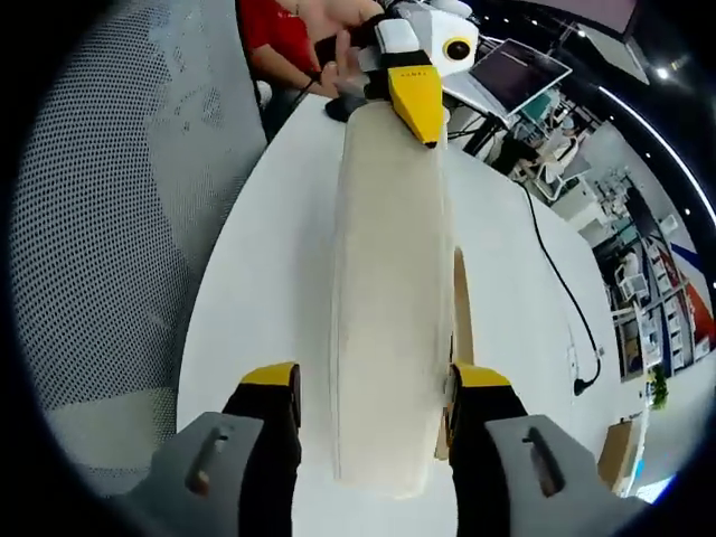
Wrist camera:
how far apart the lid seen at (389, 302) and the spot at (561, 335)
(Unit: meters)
0.441 meters.
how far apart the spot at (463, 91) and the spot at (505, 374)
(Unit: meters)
0.589 meters.
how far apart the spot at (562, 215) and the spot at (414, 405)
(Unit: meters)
3.957 meters.
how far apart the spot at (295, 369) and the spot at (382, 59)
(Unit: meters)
0.177 meters.
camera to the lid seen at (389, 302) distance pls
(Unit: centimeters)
9.6 centimeters.
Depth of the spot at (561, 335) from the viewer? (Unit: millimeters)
325 millimeters.
